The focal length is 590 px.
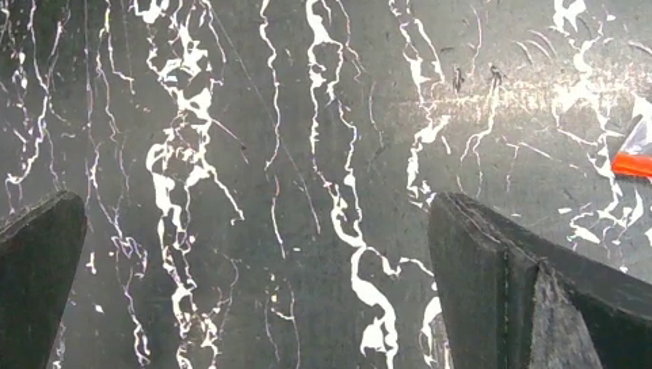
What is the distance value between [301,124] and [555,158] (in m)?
0.154

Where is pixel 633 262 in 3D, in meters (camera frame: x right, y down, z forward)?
(0.161, 0.040, 0.324)

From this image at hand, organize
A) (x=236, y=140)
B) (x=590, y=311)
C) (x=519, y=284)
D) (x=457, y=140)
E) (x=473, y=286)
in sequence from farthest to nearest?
(x=236, y=140)
(x=457, y=140)
(x=473, y=286)
(x=519, y=284)
(x=590, y=311)

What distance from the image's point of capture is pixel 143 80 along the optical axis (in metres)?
0.427

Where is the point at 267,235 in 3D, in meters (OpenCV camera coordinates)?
(-0.039, 0.033, 0.394)

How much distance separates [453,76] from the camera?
35.3cm

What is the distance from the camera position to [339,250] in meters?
0.377

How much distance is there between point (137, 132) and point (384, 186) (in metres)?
0.190

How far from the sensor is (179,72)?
0.416 m

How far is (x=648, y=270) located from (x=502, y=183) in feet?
0.277

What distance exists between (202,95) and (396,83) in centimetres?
13.9

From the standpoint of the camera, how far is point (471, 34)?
35.0cm

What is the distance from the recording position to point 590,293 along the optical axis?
84 millimetres

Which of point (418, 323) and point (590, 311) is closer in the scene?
point (590, 311)

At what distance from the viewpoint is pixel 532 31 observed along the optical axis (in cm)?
33.9

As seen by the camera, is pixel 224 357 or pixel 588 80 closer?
pixel 588 80

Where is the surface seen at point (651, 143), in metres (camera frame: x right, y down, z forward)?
(0.171, -0.022, 0.320)

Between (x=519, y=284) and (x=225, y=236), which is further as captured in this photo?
(x=225, y=236)

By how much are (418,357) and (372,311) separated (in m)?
0.037

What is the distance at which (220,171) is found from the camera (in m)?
0.405

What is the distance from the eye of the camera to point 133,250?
0.429 metres

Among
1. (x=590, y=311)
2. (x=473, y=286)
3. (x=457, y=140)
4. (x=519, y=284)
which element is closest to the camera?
(x=590, y=311)

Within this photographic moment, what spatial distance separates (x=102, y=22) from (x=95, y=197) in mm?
136
